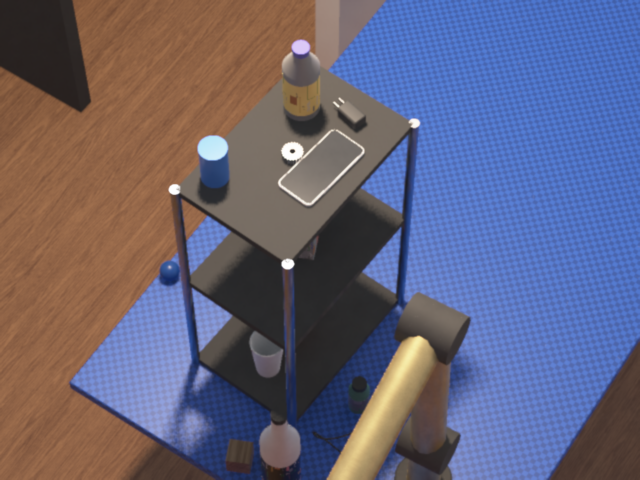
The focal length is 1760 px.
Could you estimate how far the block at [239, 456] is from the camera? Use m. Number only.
3.43
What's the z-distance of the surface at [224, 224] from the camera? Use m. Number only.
3.02
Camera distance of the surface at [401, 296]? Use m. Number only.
3.63
